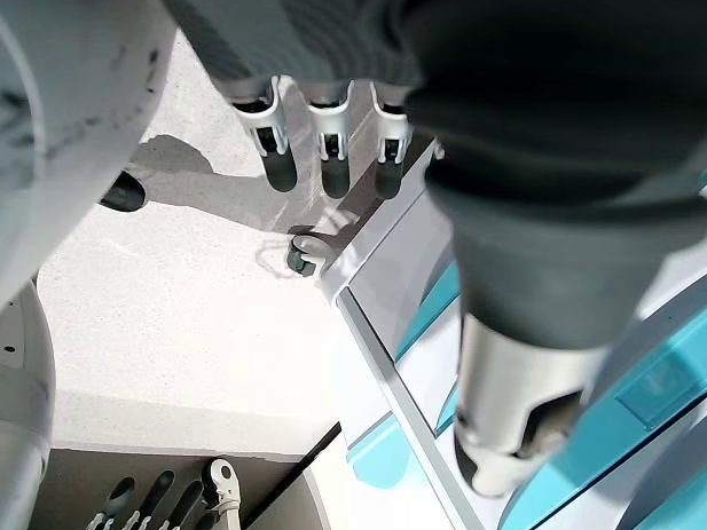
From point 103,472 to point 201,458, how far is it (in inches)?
9.42

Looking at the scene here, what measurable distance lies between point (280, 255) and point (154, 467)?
0.732m

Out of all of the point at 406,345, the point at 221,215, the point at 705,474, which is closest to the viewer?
the point at 705,474

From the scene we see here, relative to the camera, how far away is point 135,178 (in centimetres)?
62.9

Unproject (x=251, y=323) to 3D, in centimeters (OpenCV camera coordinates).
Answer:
(-25.4, 14.5, 85.8)

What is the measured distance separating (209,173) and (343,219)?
0.959ft

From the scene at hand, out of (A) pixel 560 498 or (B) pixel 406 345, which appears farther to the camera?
(B) pixel 406 345

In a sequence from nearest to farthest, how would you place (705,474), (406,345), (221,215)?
(705,474) < (406,345) < (221,215)

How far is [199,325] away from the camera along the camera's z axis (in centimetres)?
80.7

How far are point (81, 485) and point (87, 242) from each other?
0.709m

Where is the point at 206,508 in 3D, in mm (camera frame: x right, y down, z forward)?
(-456, 758, 1046)

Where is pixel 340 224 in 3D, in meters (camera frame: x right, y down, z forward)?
(-0.030, -0.093, 0.819)

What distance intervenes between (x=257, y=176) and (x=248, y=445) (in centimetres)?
84.3

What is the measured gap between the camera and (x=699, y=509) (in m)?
0.217

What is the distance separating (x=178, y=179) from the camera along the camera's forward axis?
65.4 centimetres

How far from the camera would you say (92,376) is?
76.1cm

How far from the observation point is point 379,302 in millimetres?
563

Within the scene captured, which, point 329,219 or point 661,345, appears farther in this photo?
point 329,219

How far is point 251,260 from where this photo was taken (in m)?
0.781

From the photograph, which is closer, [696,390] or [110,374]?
[696,390]

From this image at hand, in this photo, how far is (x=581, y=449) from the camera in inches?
11.10

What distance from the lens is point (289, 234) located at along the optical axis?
784 mm

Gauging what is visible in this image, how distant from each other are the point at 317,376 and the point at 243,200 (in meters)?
0.576
